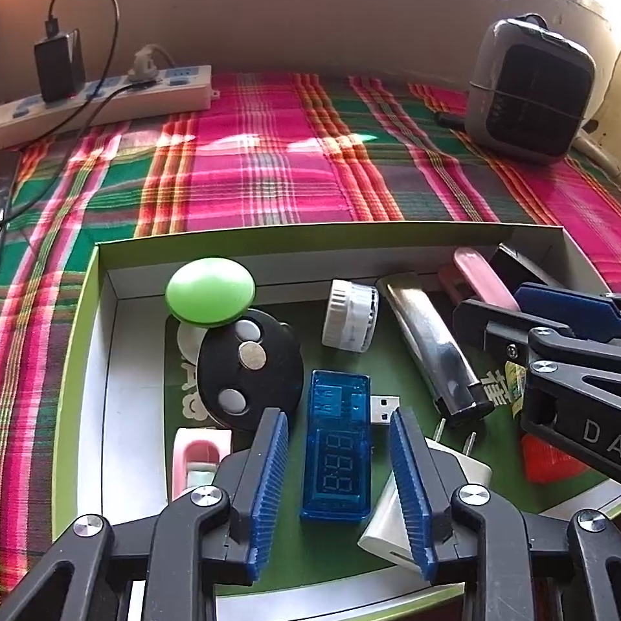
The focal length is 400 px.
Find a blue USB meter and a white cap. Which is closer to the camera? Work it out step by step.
Blue USB meter: at (340, 453), depth ≈ 12.6 cm
White cap: at (351, 314), depth ≈ 15.2 cm
Depths: 12.6 < 15.2
Closer to the camera: blue USB meter
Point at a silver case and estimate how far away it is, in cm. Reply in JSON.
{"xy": [430, 343], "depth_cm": 16.6}
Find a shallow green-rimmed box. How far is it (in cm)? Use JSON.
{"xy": [87, 324], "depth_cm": 12.9}
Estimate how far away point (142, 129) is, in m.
0.28
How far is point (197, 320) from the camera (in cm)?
13.2
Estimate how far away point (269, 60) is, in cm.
41.4
